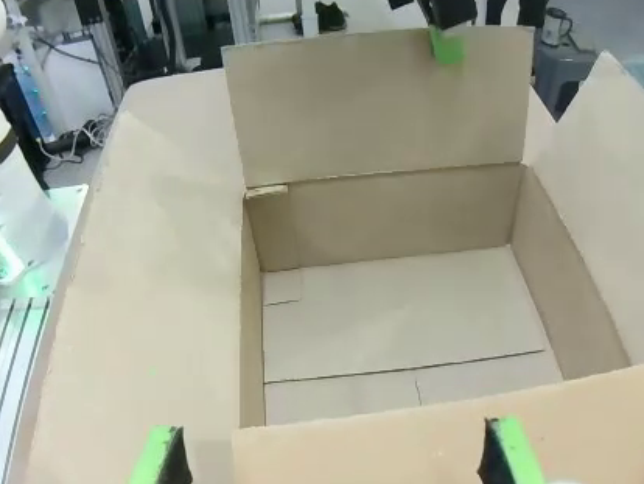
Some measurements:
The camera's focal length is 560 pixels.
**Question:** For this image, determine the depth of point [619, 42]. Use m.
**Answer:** 2.701 metres.

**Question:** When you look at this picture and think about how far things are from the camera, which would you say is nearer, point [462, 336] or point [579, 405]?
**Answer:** Point [579, 405].

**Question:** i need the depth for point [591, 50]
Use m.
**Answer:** 1.768 metres.

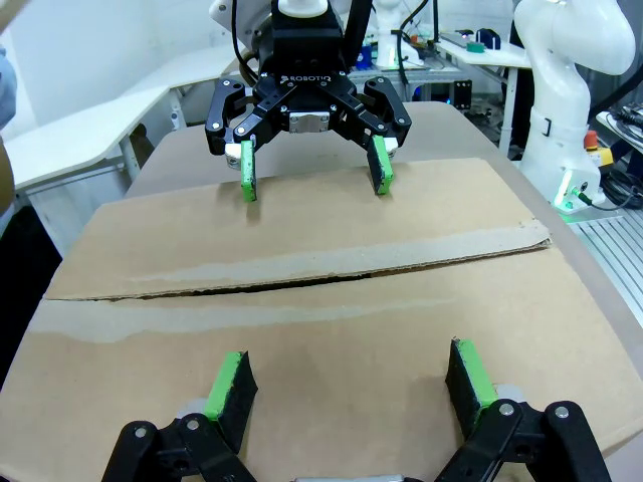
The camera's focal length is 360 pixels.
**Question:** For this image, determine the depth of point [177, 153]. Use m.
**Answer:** 0.600 metres.

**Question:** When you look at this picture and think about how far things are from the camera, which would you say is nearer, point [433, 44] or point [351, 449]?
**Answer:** Point [351, 449].

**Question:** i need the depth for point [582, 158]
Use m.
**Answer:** 0.542 metres.

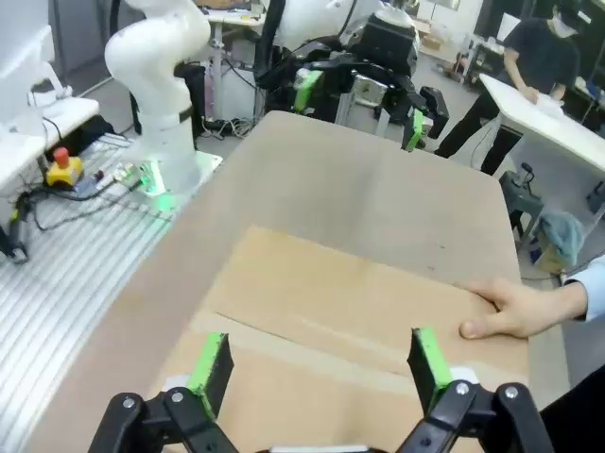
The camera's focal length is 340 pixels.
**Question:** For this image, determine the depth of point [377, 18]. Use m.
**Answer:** 0.321 metres.

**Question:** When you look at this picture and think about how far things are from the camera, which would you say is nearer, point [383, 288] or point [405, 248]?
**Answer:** Point [383, 288].

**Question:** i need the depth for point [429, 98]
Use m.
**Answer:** 0.323 metres.

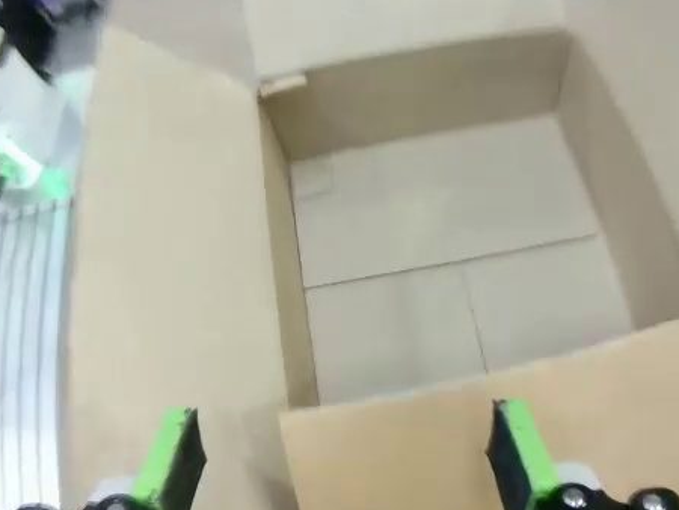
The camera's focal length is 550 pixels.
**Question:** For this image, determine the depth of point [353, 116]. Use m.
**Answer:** 0.432 metres.

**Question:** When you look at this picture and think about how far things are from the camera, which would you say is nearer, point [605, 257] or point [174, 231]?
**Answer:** Point [174, 231].

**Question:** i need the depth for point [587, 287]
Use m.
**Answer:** 0.386 metres.

